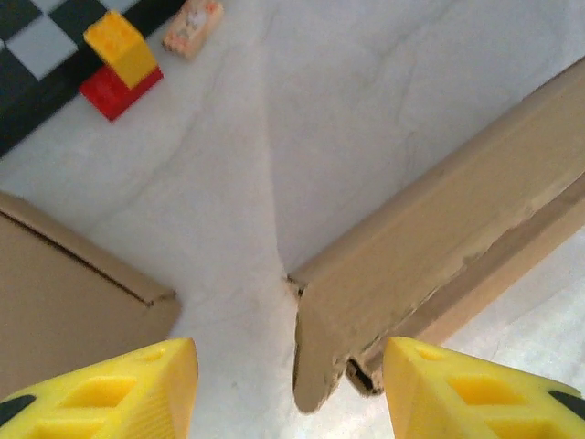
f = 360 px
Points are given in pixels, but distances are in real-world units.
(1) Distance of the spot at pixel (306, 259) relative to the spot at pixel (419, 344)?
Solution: Around 22.5 centimeters
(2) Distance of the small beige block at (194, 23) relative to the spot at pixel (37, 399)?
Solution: Around 33.5 centimeters
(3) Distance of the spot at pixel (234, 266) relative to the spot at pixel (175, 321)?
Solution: Around 6.5 centimeters
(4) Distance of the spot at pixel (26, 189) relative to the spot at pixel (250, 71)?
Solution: Around 22.3 centimeters
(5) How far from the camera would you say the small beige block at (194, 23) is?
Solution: Around 32.1 centimeters
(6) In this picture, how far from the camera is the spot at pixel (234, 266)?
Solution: Around 30.5 centimeters
